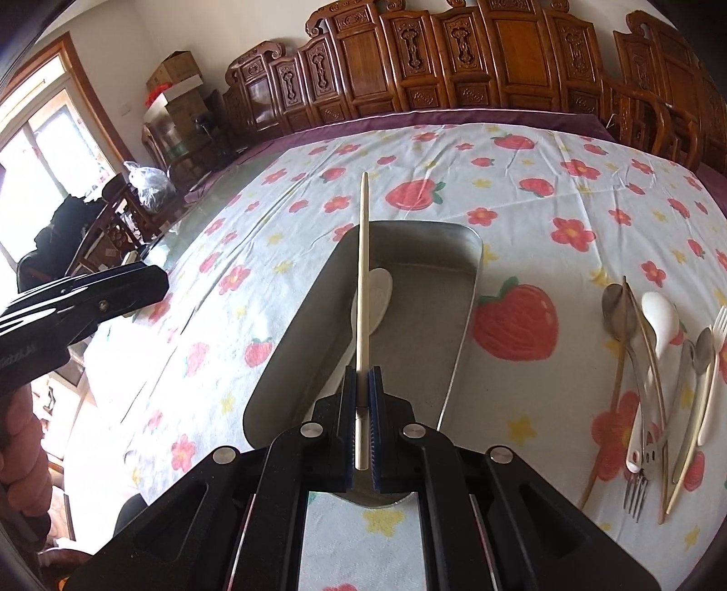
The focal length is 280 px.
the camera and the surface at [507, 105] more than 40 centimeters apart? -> yes
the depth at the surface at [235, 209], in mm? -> 532 millimeters
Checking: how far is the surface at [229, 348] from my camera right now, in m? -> 0.283 meters
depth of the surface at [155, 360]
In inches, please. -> 12.6 inches
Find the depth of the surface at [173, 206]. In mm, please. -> 1390 millimeters
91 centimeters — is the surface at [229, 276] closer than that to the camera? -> yes
